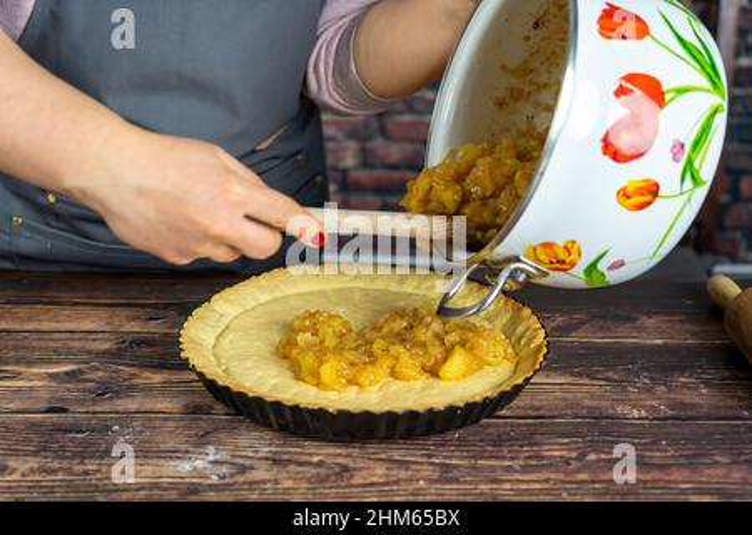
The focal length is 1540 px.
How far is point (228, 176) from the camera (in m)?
1.091
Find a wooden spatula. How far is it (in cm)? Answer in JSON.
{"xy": [381, 223], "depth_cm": 111.3}
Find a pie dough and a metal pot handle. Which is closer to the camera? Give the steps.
Pie dough: pixel (361, 301), depth ≈ 126.7 cm
Metal pot handle: pixel (498, 285), depth ≈ 105.2 cm
Compare the depths: 105.2 < 126.7
Answer: metal pot handle
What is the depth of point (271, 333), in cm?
120.9
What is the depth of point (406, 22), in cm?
131.5
